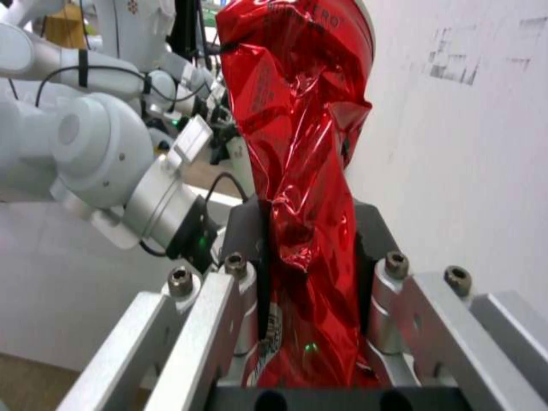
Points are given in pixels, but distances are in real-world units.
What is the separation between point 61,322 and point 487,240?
2.460 ft

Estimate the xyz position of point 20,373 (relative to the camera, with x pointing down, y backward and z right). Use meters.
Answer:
(0.279, -0.635, -0.588)

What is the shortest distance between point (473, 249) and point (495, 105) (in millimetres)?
100

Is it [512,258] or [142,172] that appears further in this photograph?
[142,172]

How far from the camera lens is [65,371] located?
0.641 metres

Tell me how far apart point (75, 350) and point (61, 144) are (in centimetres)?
47.9

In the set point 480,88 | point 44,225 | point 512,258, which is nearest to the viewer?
point 512,258

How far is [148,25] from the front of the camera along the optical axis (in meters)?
0.901

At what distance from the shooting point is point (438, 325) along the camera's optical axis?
0.208 feet

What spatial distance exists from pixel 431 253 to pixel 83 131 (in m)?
0.397

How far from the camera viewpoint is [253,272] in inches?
3.37

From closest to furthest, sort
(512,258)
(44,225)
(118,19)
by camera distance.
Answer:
(512,258) → (44,225) → (118,19)

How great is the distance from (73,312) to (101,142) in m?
0.420

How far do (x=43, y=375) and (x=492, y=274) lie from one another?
2.804 feet

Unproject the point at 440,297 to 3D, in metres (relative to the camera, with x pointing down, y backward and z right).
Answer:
(0.016, -0.067, 0.040)

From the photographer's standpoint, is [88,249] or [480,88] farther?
[88,249]

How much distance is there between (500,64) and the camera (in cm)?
25.2

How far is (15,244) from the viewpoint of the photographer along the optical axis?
20.98 inches

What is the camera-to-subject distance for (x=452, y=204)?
290 millimetres

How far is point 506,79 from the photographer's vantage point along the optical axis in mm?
241

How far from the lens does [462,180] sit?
28.0cm

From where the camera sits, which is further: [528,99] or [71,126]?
[71,126]

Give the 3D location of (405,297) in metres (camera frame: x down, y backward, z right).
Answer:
(0.018, -0.077, 0.036)
